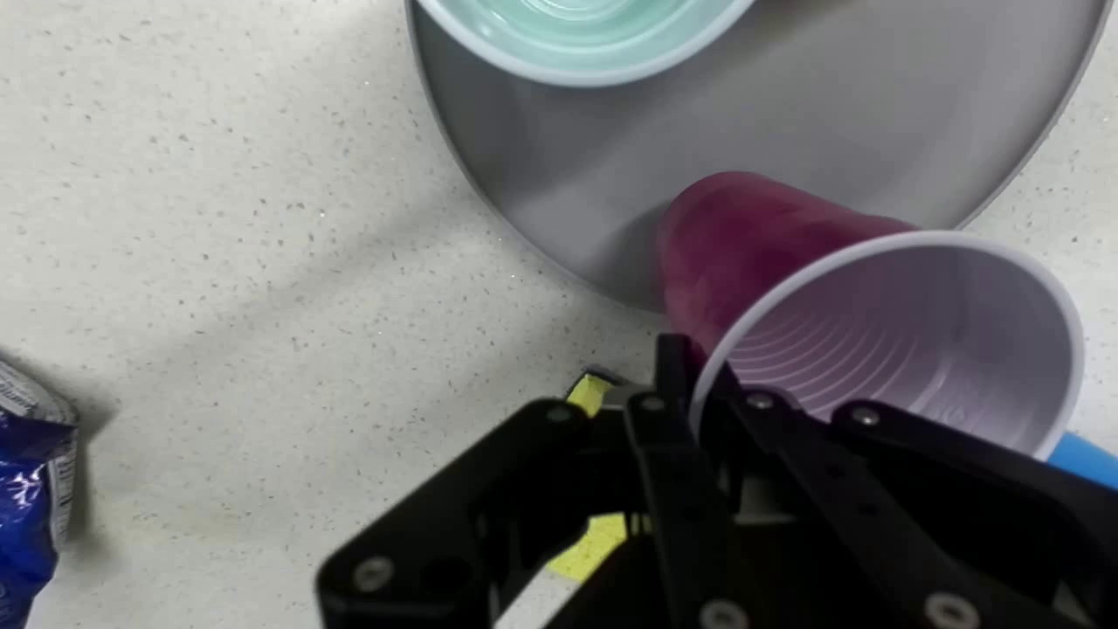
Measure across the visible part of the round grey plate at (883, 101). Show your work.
True size ≈ 23.8 cm
Opposite edges: (457, 155), (1030, 153)
Size in pixels = √((1030 − 457)² + (155 − 153)²) = 573 px
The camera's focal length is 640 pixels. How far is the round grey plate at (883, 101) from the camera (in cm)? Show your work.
Depth = focal length × true size ÷ size in pixels = 640 × 23.8 ÷ 573 = 26.6 cm
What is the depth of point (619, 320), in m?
0.303
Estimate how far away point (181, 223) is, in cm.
27.7
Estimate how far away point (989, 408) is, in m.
0.168
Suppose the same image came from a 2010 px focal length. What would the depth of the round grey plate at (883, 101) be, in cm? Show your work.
Depth = focal length × true size ÷ size in pixels = 2010 × 23.8 ÷ 573 = 83.5 cm
